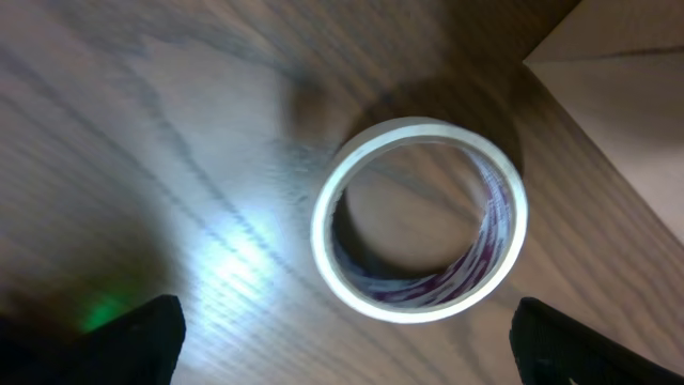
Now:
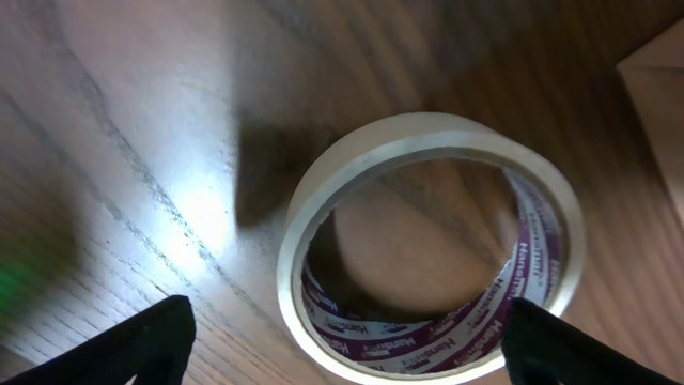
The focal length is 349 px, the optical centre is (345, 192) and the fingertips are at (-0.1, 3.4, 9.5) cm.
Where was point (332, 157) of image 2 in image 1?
[338, 157]
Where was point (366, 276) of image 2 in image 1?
[381, 245]
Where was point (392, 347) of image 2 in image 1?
[409, 293]
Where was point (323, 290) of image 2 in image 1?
[351, 259]
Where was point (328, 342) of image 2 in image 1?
[357, 288]
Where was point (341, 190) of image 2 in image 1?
[345, 176]
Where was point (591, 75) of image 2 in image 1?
[507, 71]
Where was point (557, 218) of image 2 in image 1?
[498, 173]
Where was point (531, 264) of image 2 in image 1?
[497, 213]
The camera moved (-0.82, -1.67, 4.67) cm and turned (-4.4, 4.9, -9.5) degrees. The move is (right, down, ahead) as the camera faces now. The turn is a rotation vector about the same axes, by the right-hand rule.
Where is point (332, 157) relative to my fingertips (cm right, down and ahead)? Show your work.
Match in image 1: (338, 157)
Lens distortion: small
Corrected for the turn = (338, 157) rotated by (4.4, -4.9, 9.5) degrees = (316, 126)
Shift in y = 126 - 157 = -31 px
Pixels from centre = 126 - 192 = -66 px
Depth = (focal length * move down - pixels from centre * move ahead) / shift = (349 * (-1.67) - (-66) * 4.67) / (-31) = (-582.83 - (-308.22)) / (-31) = -274.61 / (-31) = 8.9 cm
Right of the camera = (x - centre x) * depth / focal length = (332 - 345) * 8.9 / 349 = -0.3 cm
Down from the camera = (y - centre y) * depth / focal length = (157 - 192) * 8.9 / 349 = -0.9 cm
From the fingertips = (right, down, depth) - fingertips = (-0.3, -0.9, 8.9) - (-0.1, 3.4, 9.5) = (-0.2, -4.3, -0.6) cm
If I closed now, would that point be between the fingertips? no
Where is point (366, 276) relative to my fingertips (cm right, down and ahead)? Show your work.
Match in image 1: (381, 245)
Lens distortion: small
Corrected for the turn = (381, 245) rotated by (4.4, -4.9, 9.5) degrees = (344, 220)
Shift in y = 220 - 276 = -56 px
Pixels from centre = 220 - 192 = 28 px
Depth = (focal length * move down - pixels from centre * move ahead) / shift = (349 * (-1.67) - 28 * 4.67) / (-56) = (-582.83 - 130.76) / (-56) = -713.59 / (-56) = 12.7 cm
Right of the camera = (x - centre x) * depth / focal length = (366 - 345) * 12.7 / 349 = 0.8 cm
Down from the camera = (y - centre y) * depth / focal length = (276 - 192) * 12.7 / 349 = 3.1 cm
From the fingertips = (right, down, depth) - fingertips = (0.8, 3.1, 12.7) - (-0.1, 3.4, 9.5) = (0.9, -0.3, 3.2) cm
If I closed now, would that point be between the fingertips? no
